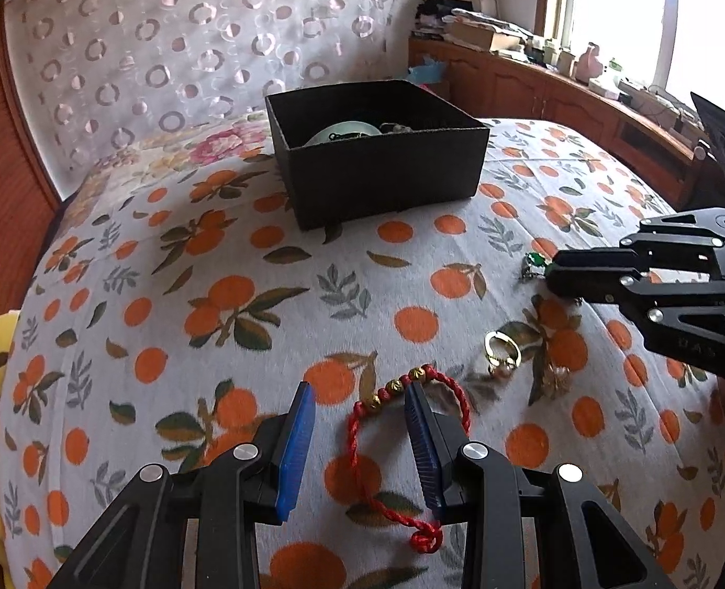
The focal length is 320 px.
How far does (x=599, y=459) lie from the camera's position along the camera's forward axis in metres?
0.102

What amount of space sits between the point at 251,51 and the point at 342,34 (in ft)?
1.833

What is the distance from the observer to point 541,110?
44.89 inches

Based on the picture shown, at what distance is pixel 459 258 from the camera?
7.03 inches

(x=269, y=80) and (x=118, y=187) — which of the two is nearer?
(x=118, y=187)

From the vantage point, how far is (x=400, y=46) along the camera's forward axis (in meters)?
1.692

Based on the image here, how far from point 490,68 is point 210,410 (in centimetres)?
183.9

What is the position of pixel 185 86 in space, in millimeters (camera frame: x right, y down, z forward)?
(-1024, -1229, 1375)

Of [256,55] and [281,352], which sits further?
[256,55]

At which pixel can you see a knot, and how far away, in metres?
(426, 535), 0.090 metres

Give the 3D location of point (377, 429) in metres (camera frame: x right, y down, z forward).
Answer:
(0.006, 0.053, 0.119)

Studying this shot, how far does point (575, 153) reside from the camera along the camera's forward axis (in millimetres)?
298

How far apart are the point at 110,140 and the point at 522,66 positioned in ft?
7.508

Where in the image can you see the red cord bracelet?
[361, 441]

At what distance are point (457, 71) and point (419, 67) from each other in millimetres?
236

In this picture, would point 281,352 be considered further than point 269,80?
No

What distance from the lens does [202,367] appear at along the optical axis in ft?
0.446

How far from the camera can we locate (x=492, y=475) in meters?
0.061

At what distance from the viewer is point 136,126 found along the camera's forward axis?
1.382m
